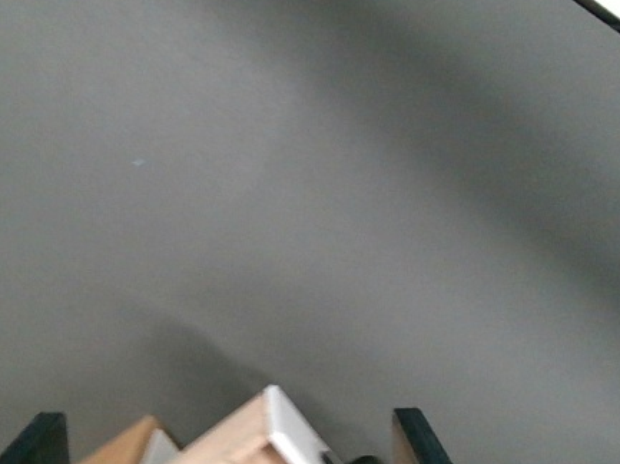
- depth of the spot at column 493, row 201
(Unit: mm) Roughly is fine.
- 547 millimeters.
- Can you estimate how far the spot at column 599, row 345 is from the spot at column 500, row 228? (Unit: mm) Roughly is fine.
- 161 millimeters.
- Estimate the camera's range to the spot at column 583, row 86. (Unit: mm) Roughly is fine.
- 538 millimeters.
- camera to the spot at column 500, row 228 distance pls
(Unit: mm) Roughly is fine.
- 551 millimeters.
